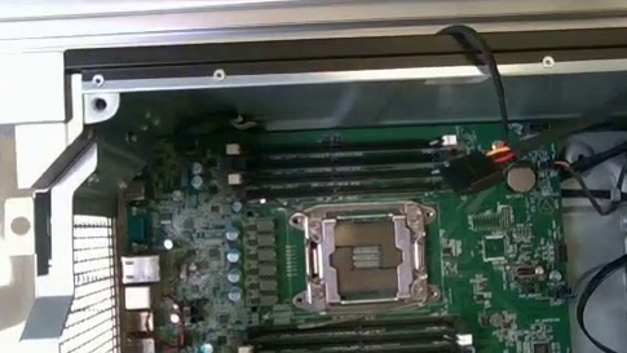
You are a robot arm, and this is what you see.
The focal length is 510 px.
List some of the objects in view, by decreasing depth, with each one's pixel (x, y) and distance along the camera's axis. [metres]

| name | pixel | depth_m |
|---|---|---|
| silver CPU socket | [361, 257] | 0.358 |
| black power connector | [475, 171] | 0.226 |
| black cable | [468, 36] | 0.208 |

